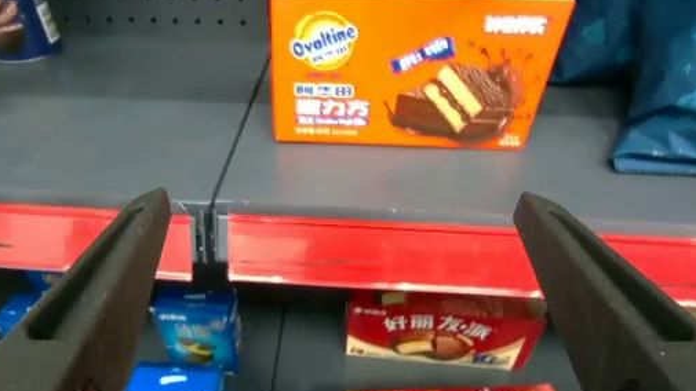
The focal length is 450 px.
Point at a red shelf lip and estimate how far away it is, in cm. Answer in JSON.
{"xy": [290, 251], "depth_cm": 27.4}
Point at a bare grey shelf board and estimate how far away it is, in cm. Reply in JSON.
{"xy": [87, 127], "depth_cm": 34.3}
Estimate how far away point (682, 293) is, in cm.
27.1
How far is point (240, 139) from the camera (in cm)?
32.9
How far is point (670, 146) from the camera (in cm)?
30.0
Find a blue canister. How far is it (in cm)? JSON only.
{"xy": [10, 7], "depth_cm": 40.0}
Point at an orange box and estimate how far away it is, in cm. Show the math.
Pixel: (415, 55)
Edge pixels: (271, 56), (549, 64)
Span in the image = √((549 − 271)² + (64 − 56)²) = 278 px
Actual span ≈ 18.3 cm
Distance from the camera = focal length × actual span / span in the image = 450 × 18.3 / 278 = 29.6 cm
